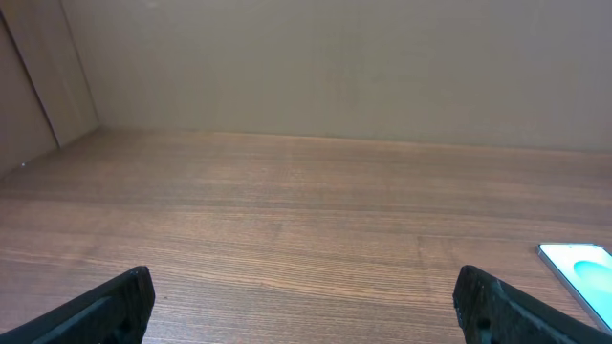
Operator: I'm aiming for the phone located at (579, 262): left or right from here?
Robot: right
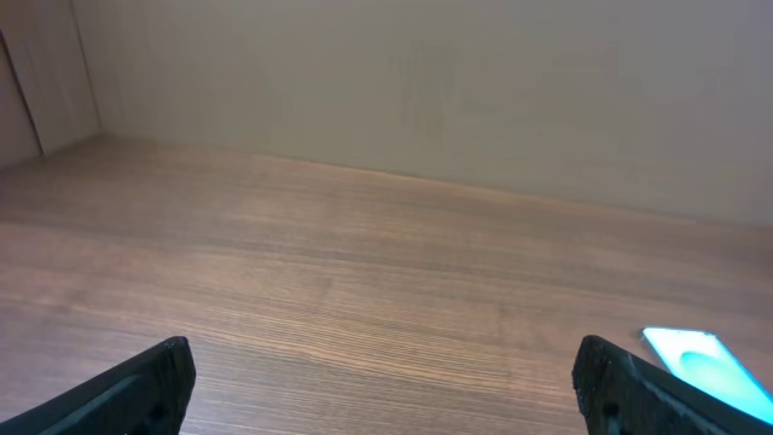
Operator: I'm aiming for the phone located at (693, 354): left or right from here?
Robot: right
